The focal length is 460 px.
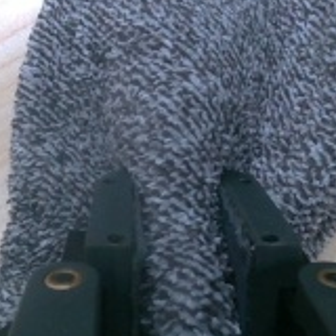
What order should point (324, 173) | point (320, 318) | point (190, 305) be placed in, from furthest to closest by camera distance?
1. point (324, 173)
2. point (190, 305)
3. point (320, 318)

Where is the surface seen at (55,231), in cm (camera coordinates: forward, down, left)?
(10.9, 1.6, 2.8)

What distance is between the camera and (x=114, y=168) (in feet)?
0.348

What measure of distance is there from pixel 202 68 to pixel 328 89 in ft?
0.098

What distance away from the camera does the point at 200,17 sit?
11.3cm

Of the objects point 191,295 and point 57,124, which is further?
point 57,124

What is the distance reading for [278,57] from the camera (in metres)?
0.115

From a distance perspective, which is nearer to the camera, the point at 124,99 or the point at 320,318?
the point at 320,318

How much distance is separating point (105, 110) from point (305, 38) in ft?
0.168

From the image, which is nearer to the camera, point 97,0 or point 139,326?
point 139,326

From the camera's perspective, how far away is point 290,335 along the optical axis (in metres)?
0.075

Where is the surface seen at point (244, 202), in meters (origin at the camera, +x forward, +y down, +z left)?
(0.089, 0.007, -0.014)

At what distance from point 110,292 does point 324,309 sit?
33 mm

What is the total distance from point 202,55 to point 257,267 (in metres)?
0.053

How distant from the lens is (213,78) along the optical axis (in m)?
0.104

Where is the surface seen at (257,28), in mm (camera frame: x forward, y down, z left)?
(117, -35, -22)

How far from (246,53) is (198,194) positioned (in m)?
0.039

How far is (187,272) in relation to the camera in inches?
3.42

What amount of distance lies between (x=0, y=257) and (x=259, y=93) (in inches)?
2.94

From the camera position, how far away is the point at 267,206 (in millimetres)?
88

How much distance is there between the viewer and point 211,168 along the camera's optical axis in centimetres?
9.9

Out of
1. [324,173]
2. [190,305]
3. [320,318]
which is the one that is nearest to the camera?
[320,318]

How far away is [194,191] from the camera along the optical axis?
0.316 ft
